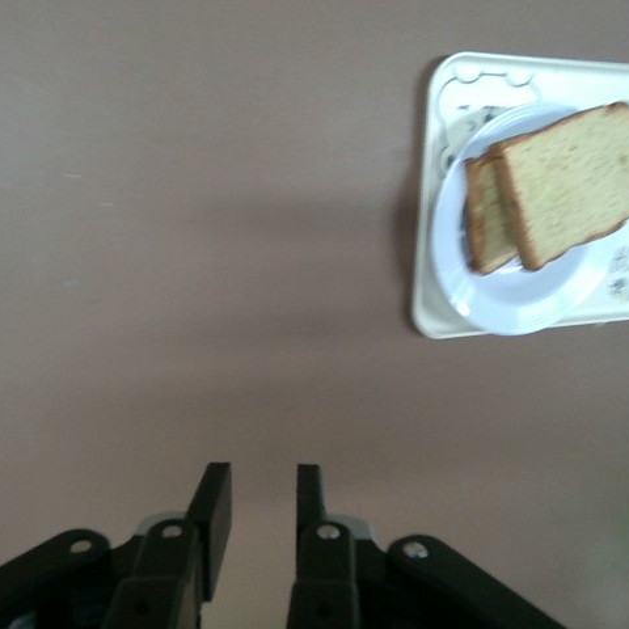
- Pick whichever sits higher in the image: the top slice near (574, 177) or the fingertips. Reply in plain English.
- The top slice near (574, 177) is higher in the image.
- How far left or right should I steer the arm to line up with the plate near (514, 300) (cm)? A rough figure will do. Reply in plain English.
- My estimate is 24 centimetres right.
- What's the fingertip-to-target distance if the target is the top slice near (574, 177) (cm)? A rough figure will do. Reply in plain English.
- About 41 centimetres from the top slice near (574, 177).
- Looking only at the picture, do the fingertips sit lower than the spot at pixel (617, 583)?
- No.
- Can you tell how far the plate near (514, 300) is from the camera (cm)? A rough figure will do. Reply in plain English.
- The plate near (514, 300) sits about 53 centimetres away.
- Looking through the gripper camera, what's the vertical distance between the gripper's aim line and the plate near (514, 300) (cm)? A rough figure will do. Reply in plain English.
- It's 5 centimetres up.
